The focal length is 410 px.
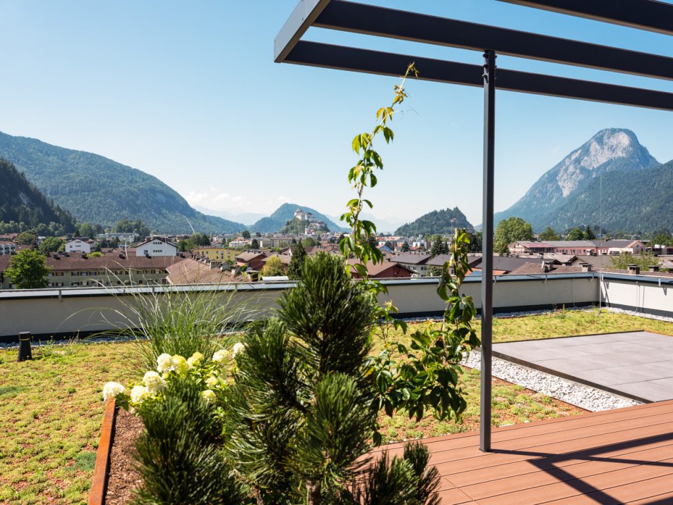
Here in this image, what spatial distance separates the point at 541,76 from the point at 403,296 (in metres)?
6.32

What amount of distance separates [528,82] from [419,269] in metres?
52.1

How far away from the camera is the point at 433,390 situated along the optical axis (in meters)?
1.67

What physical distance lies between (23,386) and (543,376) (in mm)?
5708

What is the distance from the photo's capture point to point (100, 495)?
1.51 m

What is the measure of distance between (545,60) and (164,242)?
5805cm

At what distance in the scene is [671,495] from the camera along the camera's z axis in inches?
74.8

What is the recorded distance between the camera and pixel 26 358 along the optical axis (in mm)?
5387

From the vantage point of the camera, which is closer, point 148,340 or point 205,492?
point 205,492

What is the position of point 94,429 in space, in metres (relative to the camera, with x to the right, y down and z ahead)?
(-1.94, 1.42, 3.29)

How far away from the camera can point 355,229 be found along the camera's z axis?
1646 millimetres

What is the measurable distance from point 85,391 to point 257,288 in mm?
3449

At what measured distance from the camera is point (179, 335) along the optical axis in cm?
241

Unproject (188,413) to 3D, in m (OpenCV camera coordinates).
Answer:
(-0.29, 0.32, 0.81)

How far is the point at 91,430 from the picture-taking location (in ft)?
10.7

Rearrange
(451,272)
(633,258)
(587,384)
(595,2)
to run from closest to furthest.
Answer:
1. (595,2)
2. (451,272)
3. (587,384)
4. (633,258)

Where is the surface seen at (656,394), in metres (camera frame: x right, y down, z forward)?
(3.00, 1.33, 3.85)

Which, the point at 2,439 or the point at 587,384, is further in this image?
the point at 587,384

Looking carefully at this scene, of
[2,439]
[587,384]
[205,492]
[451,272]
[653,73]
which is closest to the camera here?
[205,492]

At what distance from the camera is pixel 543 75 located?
2.67 m

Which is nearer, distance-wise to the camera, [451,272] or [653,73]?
[451,272]

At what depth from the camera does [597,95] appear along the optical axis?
290cm

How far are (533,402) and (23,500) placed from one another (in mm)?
4006
